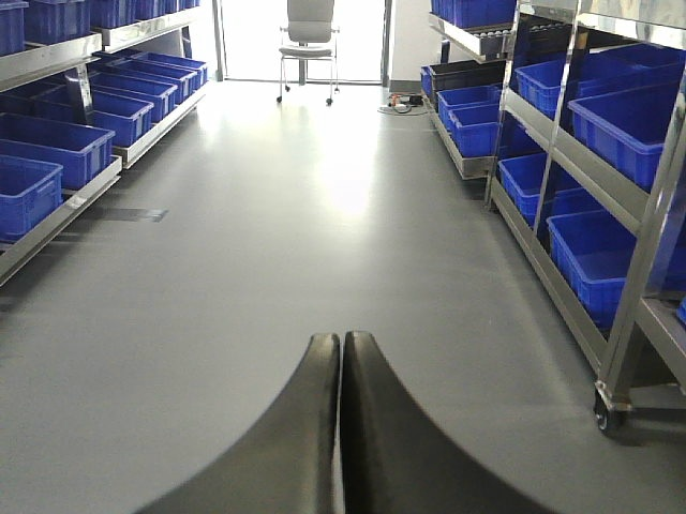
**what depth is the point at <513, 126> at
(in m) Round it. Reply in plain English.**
The z-distance from the camera to the point at <513, 126> is 2.4 meters.

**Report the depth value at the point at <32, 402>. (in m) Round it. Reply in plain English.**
The camera is separated from the point at <32, 402> by 1.4 meters.

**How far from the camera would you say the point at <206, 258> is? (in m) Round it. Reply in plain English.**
The camera sees the point at <206, 258> at a depth of 2.1 meters.

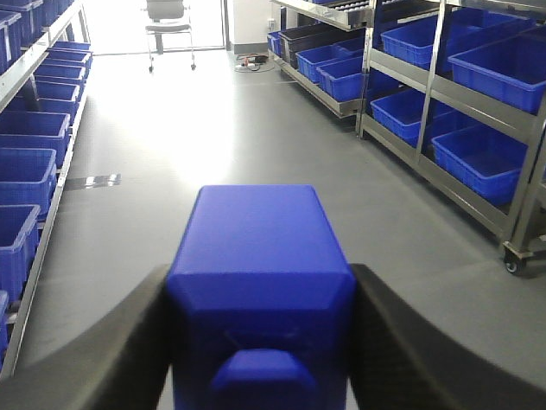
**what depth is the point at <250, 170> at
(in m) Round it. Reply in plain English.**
The z-distance from the camera to the point at <250, 170> is 2.4 meters.

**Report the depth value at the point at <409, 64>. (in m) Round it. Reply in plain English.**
The camera is separated from the point at <409, 64> by 2.2 meters.

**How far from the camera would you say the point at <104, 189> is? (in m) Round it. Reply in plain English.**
The camera sees the point at <104, 189> at a depth of 2.3 meters.

